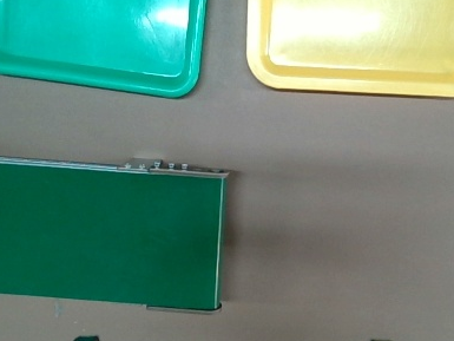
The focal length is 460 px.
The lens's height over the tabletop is 52.9 centimeters.
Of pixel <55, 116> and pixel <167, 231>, pixel <167, 231> is higher.
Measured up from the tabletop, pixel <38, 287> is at 7.0 centimeters.
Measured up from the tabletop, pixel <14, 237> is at 7.0 centimeters.
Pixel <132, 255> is 6.8 centimeters above the tabletop.
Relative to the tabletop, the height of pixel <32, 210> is 7.0 centimeters.
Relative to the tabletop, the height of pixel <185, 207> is 6.7 centimeters.
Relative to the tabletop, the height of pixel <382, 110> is 0.0 centimeters.
